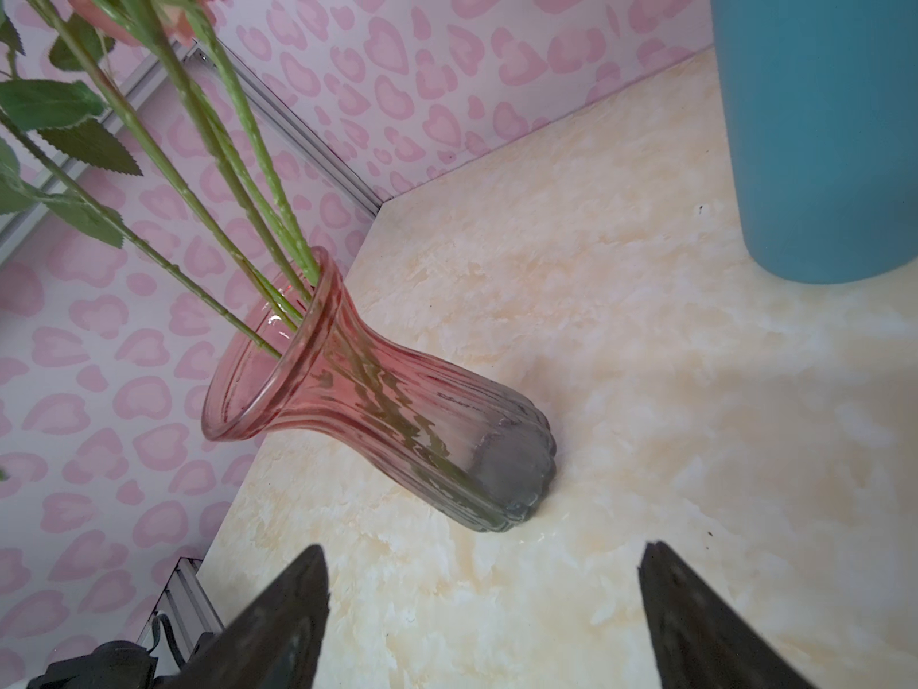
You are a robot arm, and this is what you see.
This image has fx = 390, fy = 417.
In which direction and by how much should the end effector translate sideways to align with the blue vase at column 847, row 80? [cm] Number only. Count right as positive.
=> 14.6
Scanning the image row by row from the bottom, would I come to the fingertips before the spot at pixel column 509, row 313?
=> yes
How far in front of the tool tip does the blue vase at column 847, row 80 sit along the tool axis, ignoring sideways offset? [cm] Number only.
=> 11.7
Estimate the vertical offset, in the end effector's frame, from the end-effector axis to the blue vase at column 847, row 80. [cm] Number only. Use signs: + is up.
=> 10.7
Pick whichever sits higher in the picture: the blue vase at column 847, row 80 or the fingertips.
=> the blue vase at column 847, row 80
